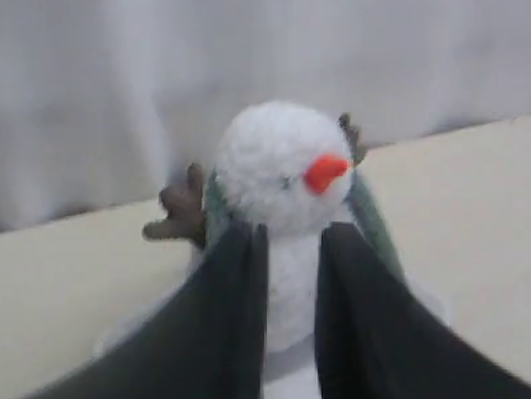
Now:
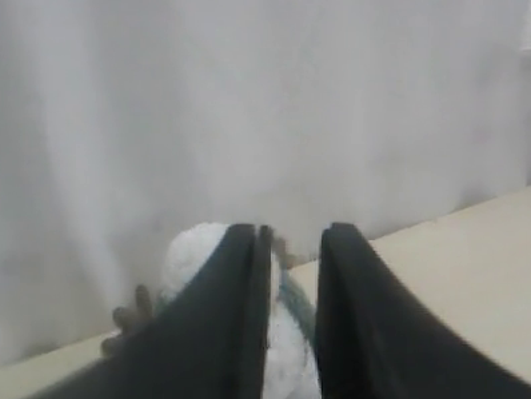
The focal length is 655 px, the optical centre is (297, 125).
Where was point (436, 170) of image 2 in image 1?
[529, 65]
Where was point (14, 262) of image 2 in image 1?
[51, 114]
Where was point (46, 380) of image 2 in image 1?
[80, 245]
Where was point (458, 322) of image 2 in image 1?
out of view
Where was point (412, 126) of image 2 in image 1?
[514, 11]
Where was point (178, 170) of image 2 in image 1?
[242, 32]
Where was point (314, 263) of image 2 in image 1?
[377, 153]
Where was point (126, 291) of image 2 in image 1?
[172, 160]
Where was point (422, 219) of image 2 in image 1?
[500, 118]
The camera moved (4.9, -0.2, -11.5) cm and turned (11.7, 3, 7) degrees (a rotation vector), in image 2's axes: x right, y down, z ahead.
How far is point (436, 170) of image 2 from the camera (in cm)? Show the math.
Match in image 1: (529, 65)
Lens distortion: small
Corrected for the turn = (529, 65) rotated by (-11.7, -3, -7) degrees = (490, 173)
Parallax in x = 490 − 436 = 54 px
Pixels from centre = 490 − 297 = 193 px
Depth = (focal length × move right − pixels from centre × move ahead) / parallax = (655 × 4.9 − 193 × (-11.5)) / 54 = (3209.5 − (-2219.5)) / 54 = 5429 / 54 = 100.5 cm
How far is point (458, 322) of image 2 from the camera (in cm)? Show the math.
Match in image 1: out of view, so can't triangulate
Depth ≈ 77.9 cm
